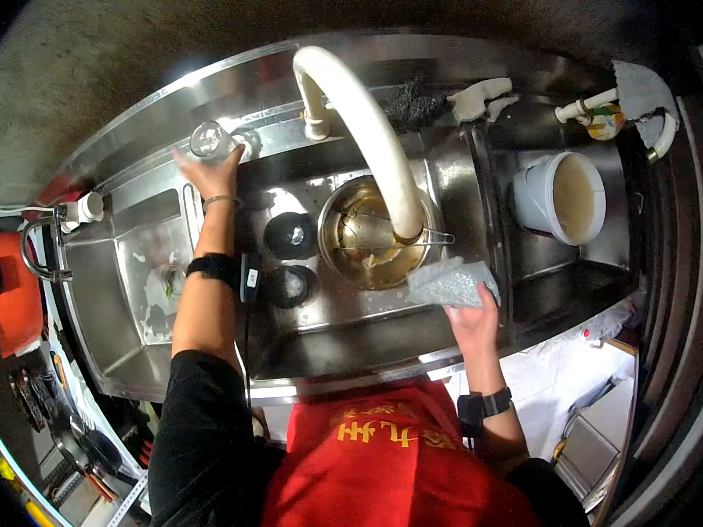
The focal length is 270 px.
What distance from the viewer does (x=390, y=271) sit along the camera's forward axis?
2.139 feet

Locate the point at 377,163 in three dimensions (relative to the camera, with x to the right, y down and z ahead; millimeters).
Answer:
(14, -55, 139)

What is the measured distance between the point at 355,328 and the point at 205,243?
0.501m

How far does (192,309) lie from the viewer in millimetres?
278

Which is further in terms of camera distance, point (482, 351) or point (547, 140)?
point (547, 140)

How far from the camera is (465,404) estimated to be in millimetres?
343

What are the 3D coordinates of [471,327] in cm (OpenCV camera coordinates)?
(19.8, 10.7, 40.4)

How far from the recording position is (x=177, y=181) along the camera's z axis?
1.378 feet

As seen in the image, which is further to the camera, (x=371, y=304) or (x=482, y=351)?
(x=371, y=304)

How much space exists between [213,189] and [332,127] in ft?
0.725

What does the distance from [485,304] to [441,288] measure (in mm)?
83

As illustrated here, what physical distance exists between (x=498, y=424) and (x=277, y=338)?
56.3 centimetres

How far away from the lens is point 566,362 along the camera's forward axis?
1.479 meters

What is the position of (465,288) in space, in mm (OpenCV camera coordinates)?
(189, 42, 418)

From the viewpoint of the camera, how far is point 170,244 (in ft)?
2.268

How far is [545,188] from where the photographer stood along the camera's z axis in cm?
49.5

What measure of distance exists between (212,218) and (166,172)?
235mm

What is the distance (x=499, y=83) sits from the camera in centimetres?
36.2

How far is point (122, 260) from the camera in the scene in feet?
2.272

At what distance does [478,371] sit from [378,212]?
0.476m
